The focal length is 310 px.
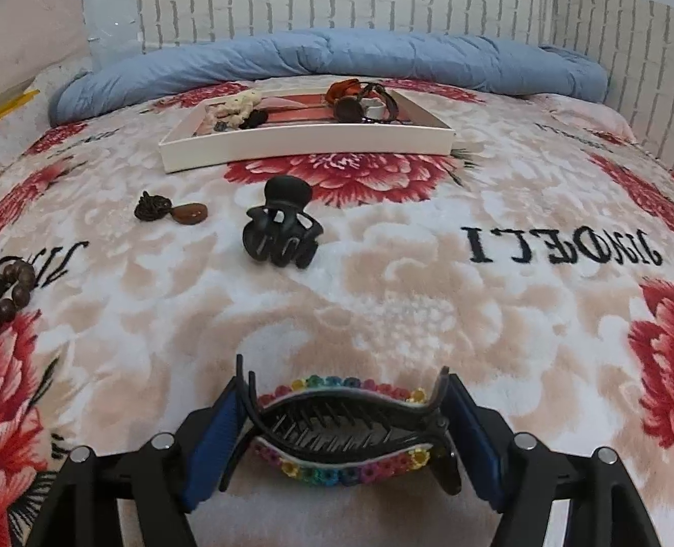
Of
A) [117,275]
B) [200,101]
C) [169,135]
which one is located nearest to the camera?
[117,275]

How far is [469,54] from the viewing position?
731 millimetres

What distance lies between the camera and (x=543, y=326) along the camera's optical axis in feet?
0.509

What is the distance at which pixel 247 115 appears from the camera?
0.356 metres

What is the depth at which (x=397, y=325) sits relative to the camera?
0.156 metres

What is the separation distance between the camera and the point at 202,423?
74mm

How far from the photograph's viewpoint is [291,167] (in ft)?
1.005

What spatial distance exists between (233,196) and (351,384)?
0.216 metres

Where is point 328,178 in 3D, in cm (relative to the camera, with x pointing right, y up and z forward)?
(-0.9, 8.9, 28.6)

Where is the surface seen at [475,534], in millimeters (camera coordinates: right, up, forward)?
(51, -95, 77)

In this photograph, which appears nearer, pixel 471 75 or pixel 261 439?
pixel 261 439

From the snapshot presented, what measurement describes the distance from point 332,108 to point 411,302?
0.419 meters

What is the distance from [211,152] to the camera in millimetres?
297

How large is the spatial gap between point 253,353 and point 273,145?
0.239 m

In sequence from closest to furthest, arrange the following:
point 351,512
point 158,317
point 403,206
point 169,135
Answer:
point 351,512 < point 158,317 < point 403,206 < point 169,135

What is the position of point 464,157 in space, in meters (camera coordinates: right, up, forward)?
(0.157, 0.146, 0.348)

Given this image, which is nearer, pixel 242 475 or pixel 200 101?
pixel 242 475

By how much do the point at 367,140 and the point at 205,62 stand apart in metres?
0.743

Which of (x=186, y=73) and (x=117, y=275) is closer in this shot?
(x=117, y=275)

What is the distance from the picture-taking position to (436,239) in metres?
0.221

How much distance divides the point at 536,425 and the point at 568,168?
1.413 ft

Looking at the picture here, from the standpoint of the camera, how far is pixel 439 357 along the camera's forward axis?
140mm

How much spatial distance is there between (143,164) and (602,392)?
19.14 inches
